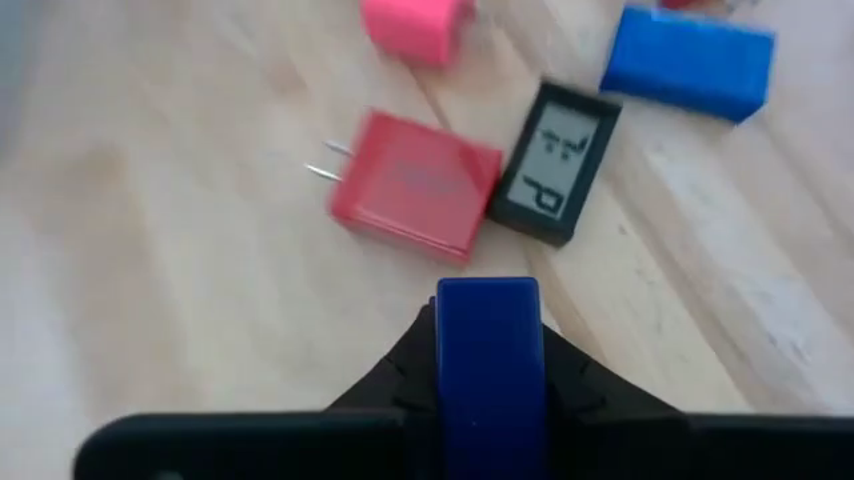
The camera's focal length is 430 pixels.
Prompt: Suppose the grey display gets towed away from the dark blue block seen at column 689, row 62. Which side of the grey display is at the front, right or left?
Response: left

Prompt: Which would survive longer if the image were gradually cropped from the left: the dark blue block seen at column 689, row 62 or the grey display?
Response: the dark blue block

